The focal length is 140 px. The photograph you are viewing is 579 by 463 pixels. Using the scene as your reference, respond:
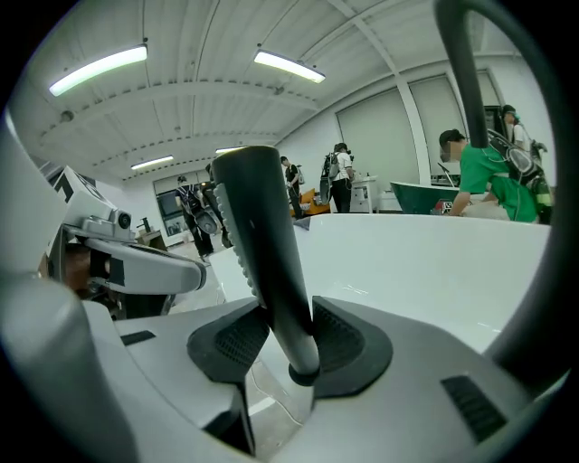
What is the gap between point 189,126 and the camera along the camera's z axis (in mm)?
2275

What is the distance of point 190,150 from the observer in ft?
10.837

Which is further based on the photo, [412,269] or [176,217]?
[176,217]

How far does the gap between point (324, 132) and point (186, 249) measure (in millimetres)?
5290

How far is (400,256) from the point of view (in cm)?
48.5

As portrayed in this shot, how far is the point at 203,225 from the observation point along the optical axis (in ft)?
7.324

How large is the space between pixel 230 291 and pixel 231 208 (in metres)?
0.499

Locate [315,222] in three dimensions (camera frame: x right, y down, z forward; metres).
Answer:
(0.152, -0.054, 0.869)

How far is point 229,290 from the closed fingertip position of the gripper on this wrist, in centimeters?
45.1

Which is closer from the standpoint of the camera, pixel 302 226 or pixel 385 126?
pixel 302 226

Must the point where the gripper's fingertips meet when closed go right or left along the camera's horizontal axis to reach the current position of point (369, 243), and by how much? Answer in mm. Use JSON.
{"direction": "right", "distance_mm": 386}

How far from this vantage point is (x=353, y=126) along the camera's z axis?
2561mm

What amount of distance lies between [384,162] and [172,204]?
6.833 meters

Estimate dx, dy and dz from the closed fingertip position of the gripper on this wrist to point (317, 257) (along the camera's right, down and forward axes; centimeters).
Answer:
(15.6, 10.1, 65.2)

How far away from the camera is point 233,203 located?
6.1 centimetres

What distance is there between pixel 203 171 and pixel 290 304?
237.29 inches

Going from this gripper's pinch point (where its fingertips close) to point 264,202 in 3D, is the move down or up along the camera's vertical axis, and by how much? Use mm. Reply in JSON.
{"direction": "up", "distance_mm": 66}

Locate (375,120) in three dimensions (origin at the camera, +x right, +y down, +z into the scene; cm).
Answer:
(178.0, -232.3, 214.5)

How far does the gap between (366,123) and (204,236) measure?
4202mm

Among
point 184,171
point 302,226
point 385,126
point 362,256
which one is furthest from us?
point 184,171

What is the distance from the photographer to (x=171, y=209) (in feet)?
13.860

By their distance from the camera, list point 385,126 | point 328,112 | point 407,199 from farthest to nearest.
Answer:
point 328,112 → point 385,126 → point 407,199

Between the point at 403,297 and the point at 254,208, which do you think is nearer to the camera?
the point at 254,208

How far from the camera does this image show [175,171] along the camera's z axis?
383.9 centimetres

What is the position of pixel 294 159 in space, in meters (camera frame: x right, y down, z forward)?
(0.091, -2.345, 4.217)

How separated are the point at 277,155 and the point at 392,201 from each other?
318.8cm

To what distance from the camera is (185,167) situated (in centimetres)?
402.9
